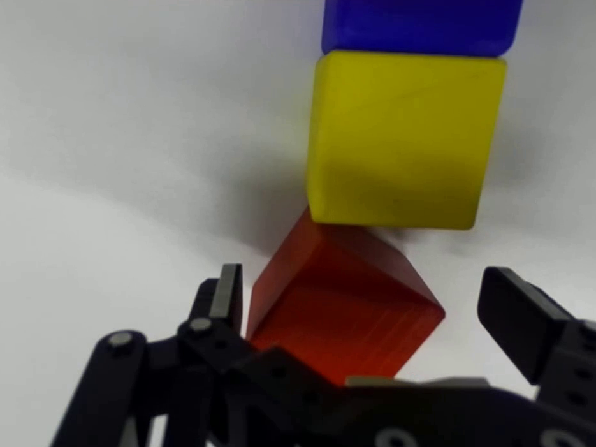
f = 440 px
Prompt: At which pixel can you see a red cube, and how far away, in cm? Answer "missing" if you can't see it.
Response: (348, 328), 14.6 cm

